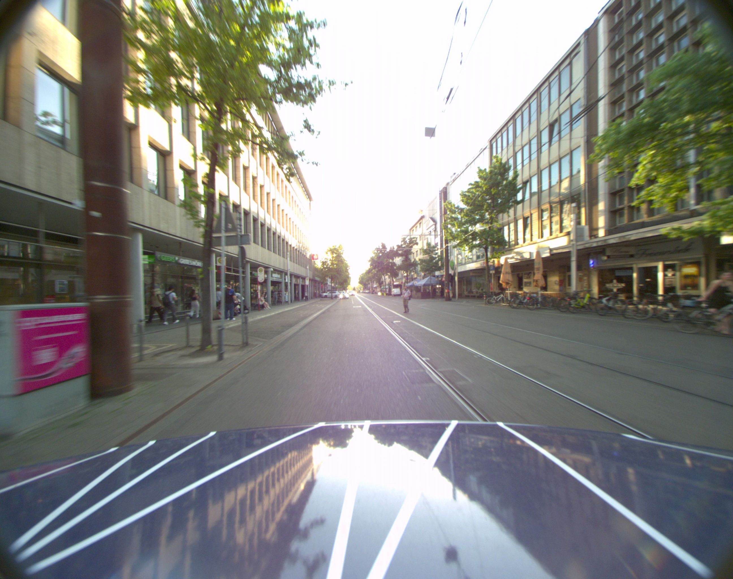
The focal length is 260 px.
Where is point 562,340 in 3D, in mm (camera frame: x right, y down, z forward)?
(5899, 1467, 7799)

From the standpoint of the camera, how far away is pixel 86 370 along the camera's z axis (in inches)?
145

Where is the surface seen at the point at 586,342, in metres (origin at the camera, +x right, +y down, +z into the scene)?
(6.25, 1.44, 7.36)

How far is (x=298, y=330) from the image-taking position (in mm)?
11541

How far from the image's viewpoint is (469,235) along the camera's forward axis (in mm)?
19621

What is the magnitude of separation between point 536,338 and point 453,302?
18810 millimetres

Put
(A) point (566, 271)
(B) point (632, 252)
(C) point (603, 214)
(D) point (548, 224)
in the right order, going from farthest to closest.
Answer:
(D) point (548, 224), (A) point (566, 271), (C) point (603, 214), (B) point (632, 252)

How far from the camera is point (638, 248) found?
13765 millimetres

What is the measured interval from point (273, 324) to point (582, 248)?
17.1 m

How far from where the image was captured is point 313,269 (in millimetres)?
50233

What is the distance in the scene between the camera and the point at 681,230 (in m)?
8.67

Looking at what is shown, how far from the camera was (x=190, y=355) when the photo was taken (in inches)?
277

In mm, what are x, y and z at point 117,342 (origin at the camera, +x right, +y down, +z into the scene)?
(-3815, 761, 3915)

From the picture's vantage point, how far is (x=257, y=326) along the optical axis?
40.7ft

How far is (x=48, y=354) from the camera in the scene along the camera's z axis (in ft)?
10.3

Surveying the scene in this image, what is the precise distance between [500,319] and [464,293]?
23966 millimetres

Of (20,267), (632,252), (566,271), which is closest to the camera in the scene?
(20,267)

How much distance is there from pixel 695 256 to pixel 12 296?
2717 centimetres

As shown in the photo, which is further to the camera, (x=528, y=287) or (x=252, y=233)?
(x=528, y=287)

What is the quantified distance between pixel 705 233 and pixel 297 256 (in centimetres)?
3516

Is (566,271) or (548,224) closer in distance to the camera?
(566,271)

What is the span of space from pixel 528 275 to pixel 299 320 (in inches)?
770

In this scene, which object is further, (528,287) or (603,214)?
(528,287)
